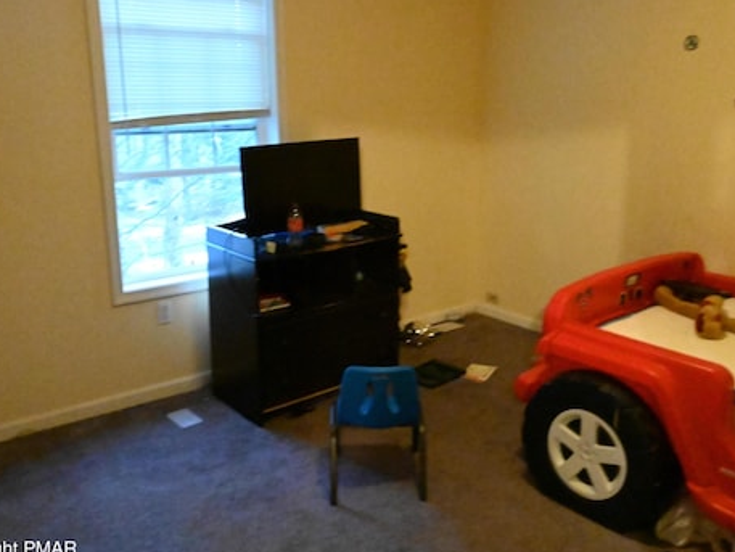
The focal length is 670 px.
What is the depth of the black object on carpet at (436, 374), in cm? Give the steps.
Edge pixels: (418, 383), (464, 368)
Physical span: about 25.6 cm
Span in the image = sqrt((464 - 418)^2 + (383 - 368)^2) = 48 px
Distance = focal length * physical span / span in the image = 670 * 25.6 / 48 = 357.3 cm
